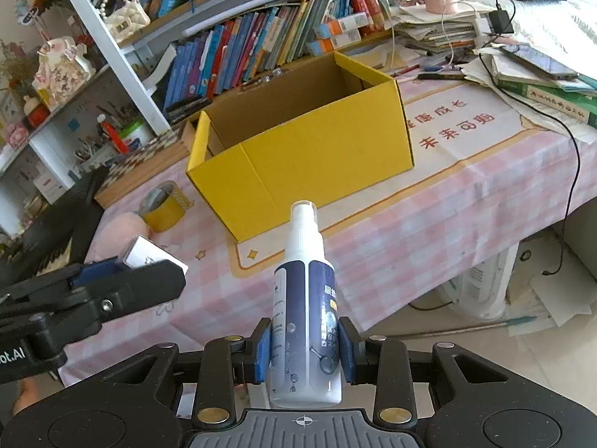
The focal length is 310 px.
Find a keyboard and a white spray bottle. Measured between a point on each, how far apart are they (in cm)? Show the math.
Keyboard: at (49, 237), depth ~ 66.8 cm
White spray bottle: at (304, 320), depth ~ 12.7 cm
Offset across the image ~ 73.5 cm
Depth offset = 66.8 - 12.7 = 54.1 cm
Straight-line distance = sqrt(offset across the image**2 + depth offset**2) = sqrt(73.5**2 + 54.1**2) = 91.3 cm
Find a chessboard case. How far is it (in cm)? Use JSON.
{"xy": [145, 166], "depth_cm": 63.6}
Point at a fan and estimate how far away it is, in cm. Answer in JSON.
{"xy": [483, 282], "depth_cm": 74.2}
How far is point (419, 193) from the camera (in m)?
0.328
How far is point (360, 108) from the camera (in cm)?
29.0
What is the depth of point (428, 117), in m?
0.418
